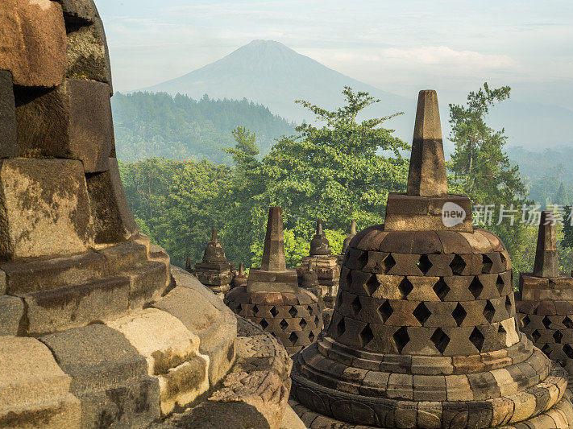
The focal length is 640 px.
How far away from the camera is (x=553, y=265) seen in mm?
11056

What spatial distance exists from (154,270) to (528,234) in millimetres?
41529

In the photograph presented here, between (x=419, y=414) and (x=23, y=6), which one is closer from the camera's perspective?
(x=23, y=6)

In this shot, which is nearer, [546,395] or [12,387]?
[12,387]

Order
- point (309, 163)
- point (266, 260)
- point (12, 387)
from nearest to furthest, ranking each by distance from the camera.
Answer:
1. point (12, 387)
2. point (266, 260)
3. point (309, 163)

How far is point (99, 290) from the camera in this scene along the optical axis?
116 inches

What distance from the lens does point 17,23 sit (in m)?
2.84

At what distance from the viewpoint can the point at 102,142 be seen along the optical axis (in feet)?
11.0

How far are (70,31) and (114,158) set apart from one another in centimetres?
73

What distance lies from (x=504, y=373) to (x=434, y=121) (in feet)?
9.63

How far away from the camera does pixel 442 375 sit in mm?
6553

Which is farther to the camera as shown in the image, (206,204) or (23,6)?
(206,204)

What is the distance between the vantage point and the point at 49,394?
2484mm

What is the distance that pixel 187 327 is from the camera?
3.25 m

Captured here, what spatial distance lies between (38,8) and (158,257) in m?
1.47

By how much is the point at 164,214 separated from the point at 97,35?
45827 millimetres

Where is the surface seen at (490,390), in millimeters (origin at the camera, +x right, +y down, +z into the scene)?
(2095, 1813, 6498)

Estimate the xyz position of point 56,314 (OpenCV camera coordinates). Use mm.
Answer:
(-994, 433, 2773)

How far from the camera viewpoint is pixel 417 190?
7.32m

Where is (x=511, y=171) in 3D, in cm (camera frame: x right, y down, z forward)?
(1423, -275, 3999)

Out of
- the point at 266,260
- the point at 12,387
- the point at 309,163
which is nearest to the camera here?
the point at 12,387

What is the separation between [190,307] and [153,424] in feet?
2.76

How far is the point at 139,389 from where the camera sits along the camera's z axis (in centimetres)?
270
